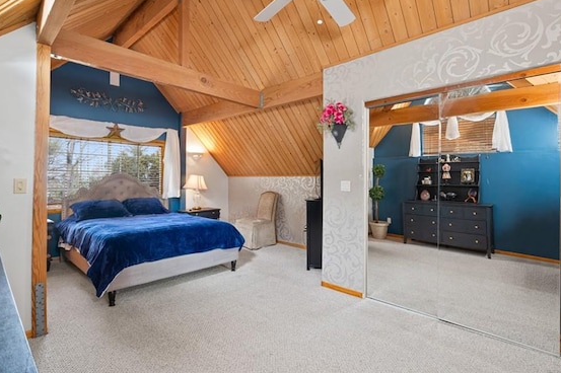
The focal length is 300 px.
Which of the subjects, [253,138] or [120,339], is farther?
[253,138]

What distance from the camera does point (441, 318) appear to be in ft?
9.06

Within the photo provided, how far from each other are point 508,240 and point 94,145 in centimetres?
591

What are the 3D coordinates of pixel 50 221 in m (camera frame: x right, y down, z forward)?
(-3.15, 0.48, 4.19)

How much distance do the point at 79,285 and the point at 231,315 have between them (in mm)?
2032

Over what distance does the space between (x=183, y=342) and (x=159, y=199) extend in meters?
3.82

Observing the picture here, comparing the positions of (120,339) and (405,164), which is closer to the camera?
(120,339)

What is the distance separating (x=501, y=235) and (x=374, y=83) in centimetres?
201

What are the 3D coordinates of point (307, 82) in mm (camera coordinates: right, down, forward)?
(348, -1318, 3838)

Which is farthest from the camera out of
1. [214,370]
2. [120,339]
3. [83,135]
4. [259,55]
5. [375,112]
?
[83,135]

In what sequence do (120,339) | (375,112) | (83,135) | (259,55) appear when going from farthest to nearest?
(83,135) > (259,55) > (375,112) > (120,339)

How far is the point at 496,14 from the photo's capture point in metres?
2.40

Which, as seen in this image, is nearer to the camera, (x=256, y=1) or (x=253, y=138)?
(x=256, y=1)

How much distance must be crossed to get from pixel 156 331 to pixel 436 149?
3.05m

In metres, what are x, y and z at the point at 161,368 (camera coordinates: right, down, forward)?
(-0.79, 1.21, 2.04)

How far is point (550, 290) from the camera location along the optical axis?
239 cm

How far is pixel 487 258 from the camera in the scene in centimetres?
317

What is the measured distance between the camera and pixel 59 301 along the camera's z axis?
308 centimetres

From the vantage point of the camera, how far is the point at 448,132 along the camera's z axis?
2935 millimetres

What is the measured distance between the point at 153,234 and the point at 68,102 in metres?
3.03

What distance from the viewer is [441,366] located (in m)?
2.06

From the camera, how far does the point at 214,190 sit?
685 centimetres

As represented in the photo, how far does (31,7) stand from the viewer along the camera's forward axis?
2.14m
